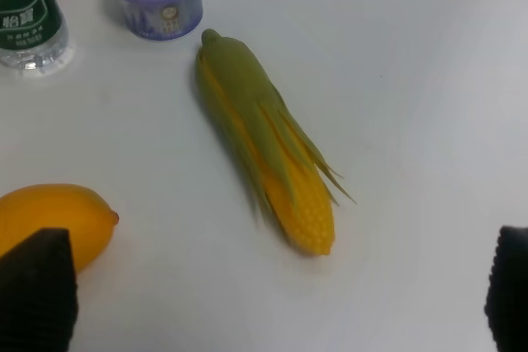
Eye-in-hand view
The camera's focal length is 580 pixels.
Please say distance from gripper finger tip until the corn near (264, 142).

28.0 centimeters

